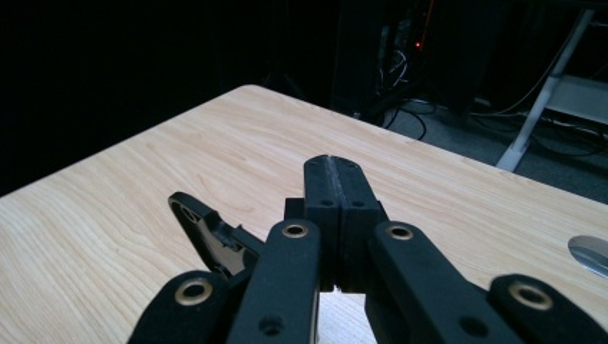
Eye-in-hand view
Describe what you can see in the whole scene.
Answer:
A black gripper with its jaws together reaches over a light wooden table, with a dark, curved-edged part to its left. A shiny silver item is partly visible at the right edge of the view. Behind the table it is mostly dark, with cables on the floor, a pale metal leg and a small red light.
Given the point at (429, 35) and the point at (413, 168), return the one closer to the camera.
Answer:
the point at (413, 168)
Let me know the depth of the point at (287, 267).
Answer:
about 6.0cm
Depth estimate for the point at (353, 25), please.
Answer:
about 123.6cm
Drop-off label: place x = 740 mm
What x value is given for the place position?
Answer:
The place position's x value is 740 mm.
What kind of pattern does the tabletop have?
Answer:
The tabletop has a light wood-grain pattern of fine streaks.
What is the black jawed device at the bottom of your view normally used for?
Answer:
Gripping and holding objects.
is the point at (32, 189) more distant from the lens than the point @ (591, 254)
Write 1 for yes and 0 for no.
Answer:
1
